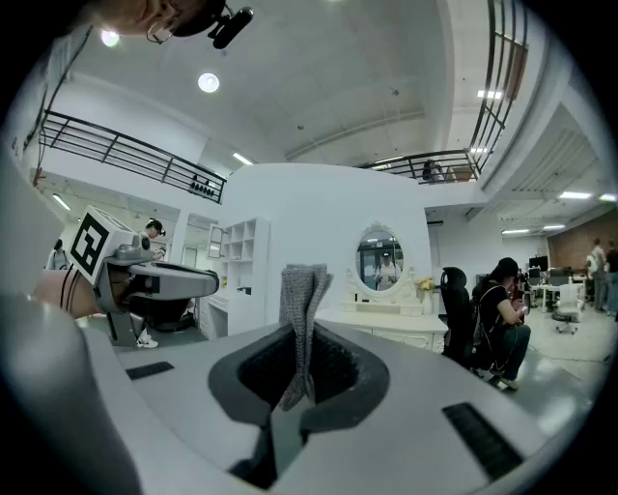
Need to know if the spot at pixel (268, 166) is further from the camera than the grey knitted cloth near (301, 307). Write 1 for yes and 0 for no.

1

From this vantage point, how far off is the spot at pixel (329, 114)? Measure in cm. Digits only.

270.3

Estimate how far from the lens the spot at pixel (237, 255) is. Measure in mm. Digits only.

2246

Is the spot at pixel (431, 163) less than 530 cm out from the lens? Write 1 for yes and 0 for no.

1

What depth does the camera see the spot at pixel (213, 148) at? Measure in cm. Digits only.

301.4

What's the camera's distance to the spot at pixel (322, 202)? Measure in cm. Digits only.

171.5

